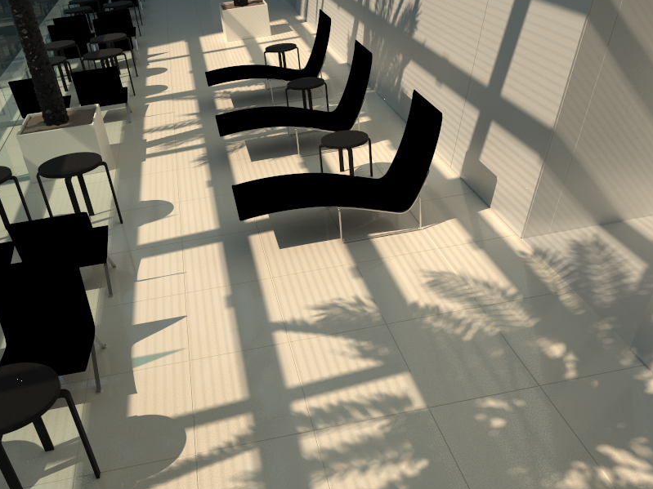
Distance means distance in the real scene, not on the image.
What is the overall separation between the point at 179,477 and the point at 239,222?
393 cm

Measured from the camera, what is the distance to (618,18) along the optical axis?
630 cm

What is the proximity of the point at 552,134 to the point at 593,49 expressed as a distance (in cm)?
74

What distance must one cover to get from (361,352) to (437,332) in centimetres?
65

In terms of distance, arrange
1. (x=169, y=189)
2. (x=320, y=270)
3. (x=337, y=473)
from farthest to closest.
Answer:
1. (x=169, y=189)
2. (x=320, y=270)
3. (x=337, y=473)

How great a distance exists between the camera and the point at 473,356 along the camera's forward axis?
539 centimetres

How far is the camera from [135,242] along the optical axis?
7.80 m

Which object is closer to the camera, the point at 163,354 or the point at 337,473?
the point at 337,473

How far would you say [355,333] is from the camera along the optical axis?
582 centimetres

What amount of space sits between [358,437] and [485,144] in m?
4.30

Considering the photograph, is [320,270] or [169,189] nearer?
[320,270]

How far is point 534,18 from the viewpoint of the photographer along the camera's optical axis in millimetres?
7077

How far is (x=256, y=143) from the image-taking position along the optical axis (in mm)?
10343

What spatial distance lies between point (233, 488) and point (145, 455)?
75cm

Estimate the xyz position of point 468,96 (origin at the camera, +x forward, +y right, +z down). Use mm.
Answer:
(8443, 1606, -1642)

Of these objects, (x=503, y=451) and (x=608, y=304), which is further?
(x=608, y=304)

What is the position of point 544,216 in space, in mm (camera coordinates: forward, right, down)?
(6979, 2088, -253)

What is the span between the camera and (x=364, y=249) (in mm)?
7142

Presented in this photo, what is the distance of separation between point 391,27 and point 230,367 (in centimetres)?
736

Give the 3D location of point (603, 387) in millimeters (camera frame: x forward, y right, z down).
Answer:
(4929, 1943, 998)

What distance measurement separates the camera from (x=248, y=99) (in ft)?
40.7

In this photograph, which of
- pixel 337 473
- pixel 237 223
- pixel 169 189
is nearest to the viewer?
pixel 337 473

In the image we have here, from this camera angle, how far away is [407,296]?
6.26 metres
